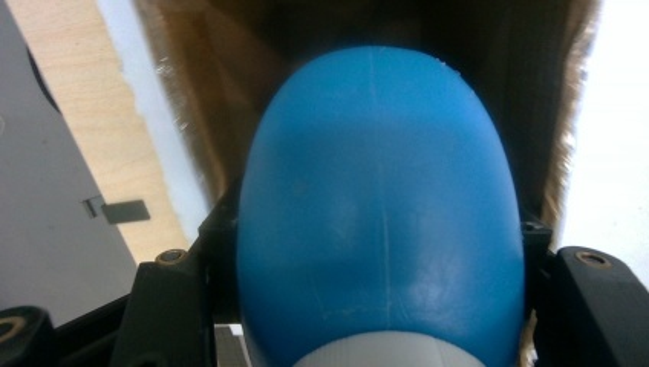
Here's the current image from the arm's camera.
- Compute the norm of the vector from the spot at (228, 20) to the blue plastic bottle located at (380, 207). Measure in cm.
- 10.0 centimeters
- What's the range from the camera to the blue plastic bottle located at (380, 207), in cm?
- 6.5 centimeters
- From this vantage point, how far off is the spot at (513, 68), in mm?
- 98 millimeters
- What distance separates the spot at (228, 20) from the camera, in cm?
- 12.3 centimeters
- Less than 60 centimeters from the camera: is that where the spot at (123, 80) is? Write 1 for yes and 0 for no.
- 1
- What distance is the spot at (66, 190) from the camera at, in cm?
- 103.8 centimeters
